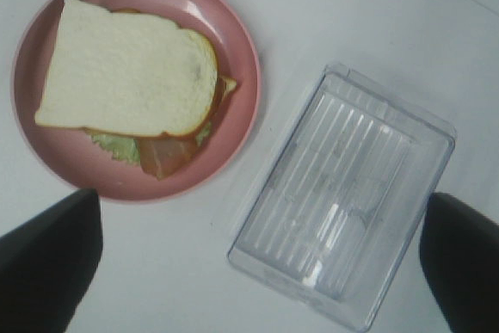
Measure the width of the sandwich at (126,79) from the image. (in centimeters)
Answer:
Roughly 13.3 centimeters.
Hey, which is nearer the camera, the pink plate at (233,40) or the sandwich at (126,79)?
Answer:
It's the sandwich.
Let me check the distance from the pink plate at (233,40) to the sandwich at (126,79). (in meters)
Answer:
Estimated: 0.105 meters.
